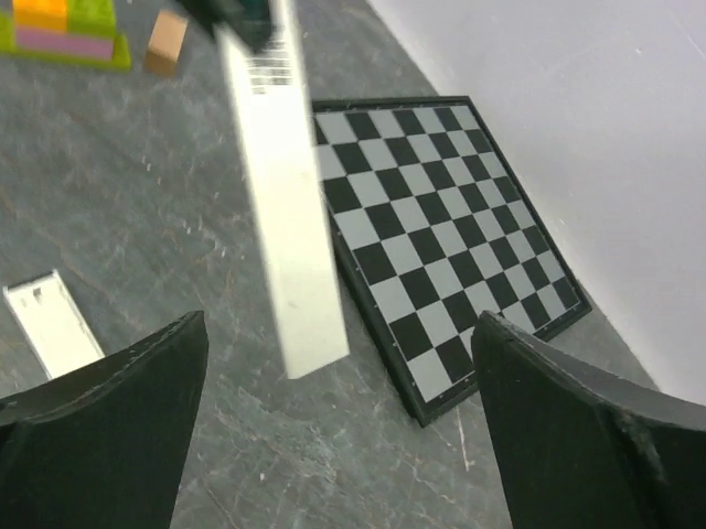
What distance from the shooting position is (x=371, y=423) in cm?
37.9

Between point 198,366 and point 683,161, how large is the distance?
22.87 inches

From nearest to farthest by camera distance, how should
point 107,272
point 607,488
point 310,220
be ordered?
1. point 607,488
2. point 310,220
3. point 107,272

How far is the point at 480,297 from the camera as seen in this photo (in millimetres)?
477

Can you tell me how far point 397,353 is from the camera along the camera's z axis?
396mm

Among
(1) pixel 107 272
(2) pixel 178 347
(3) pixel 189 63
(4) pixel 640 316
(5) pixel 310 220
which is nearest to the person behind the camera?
(2) pixel 178 347

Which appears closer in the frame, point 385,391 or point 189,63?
point 385,391

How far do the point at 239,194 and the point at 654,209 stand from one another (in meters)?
0.48

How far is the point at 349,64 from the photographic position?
1.830 ft

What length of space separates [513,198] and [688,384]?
0.34m

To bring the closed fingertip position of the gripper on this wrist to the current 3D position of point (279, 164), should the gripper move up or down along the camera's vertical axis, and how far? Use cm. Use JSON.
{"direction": "up", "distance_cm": 5.2}

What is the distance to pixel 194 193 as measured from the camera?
1.250 feet

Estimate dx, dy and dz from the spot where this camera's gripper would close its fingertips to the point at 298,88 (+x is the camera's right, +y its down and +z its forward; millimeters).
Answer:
(-15, -79, 18)

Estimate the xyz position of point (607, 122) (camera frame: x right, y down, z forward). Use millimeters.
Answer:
(295, -164, 555)

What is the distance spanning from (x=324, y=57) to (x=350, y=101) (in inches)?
3.22

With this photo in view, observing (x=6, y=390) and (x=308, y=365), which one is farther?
(x=6, y=390)

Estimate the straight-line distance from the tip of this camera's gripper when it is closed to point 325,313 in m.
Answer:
0.03

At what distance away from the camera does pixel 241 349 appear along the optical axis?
0.35 m

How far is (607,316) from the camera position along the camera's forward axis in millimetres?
632

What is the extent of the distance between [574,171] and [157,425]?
0.61 m

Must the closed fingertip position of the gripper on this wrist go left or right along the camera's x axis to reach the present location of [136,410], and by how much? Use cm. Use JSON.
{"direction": "left", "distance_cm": 4.0}

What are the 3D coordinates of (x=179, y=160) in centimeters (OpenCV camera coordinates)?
(-14.2, -8.5, 38.6)

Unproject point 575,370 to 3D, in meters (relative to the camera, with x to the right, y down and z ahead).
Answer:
(0.045, 0.021, 0.096)

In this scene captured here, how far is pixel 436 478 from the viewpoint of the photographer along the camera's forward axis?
390 millimetres

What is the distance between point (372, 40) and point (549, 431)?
1.975 ft

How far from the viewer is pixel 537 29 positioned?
558 millimetres

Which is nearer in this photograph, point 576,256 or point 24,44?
point 24,44
